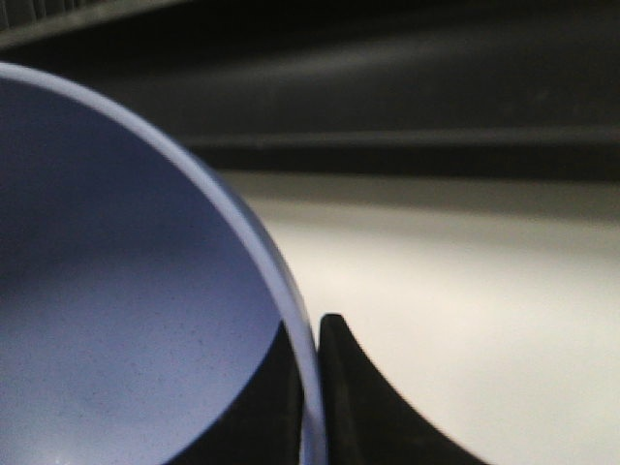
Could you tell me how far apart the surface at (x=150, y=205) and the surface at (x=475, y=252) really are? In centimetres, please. I'd say 24.9 cm.
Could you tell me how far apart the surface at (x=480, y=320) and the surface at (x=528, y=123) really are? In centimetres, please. I'd say 14.5 cm.
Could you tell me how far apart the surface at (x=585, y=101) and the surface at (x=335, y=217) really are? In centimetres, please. I'd say 19.3 cm.
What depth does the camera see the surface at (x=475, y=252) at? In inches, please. It's roughly 12.9 in from the lens.
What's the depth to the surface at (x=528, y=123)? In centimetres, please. Its depth is about 24.7 cm.
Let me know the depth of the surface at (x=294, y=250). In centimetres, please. 40.4 cm or so.
